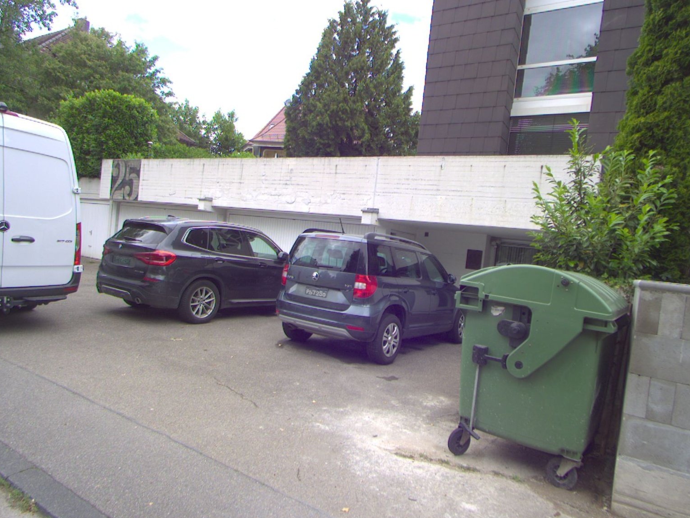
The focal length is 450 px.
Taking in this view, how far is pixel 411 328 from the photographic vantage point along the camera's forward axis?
6434 mm

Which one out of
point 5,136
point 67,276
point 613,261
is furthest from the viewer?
point 67,276

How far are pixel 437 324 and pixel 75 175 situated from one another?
621cm

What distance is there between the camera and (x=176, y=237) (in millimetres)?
7040

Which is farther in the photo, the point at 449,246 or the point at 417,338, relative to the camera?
the point at 449,246

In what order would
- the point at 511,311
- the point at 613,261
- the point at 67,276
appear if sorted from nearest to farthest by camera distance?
the point at 511,311 < the point at 613,261 < the point at 67,276

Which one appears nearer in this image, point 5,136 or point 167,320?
point 5,136

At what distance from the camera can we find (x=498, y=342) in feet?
10.3

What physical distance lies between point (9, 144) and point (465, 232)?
343 inches

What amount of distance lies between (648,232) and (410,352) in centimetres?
369

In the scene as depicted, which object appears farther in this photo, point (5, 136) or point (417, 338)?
point (417, 338)

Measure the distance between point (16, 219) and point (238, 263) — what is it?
3209mm

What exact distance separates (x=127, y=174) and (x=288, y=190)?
6958 millimetres

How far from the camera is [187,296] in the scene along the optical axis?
7.06 m

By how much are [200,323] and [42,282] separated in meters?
2.22

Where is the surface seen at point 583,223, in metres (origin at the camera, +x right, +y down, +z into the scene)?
(2.56, -0.36, 4.73)

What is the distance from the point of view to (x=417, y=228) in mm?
11685

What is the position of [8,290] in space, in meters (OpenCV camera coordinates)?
(-4.05, 0.38, 5.48)

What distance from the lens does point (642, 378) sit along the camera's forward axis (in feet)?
8.79

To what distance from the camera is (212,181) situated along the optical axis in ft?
41.9

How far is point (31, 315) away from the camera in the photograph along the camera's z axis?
6.72m

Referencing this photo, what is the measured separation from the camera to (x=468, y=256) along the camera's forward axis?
11.0 metres

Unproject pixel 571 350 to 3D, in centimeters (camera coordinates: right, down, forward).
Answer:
(148, 58, 288)
